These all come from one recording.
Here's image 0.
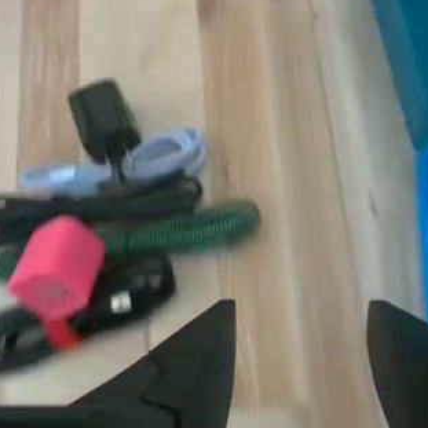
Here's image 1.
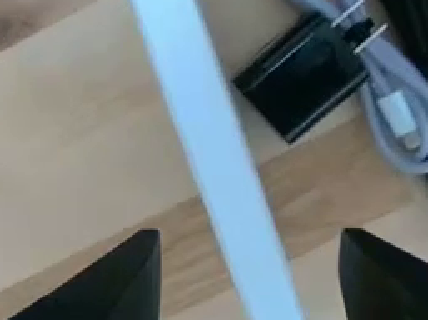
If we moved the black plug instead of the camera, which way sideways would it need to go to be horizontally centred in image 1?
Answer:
left
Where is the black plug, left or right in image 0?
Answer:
left
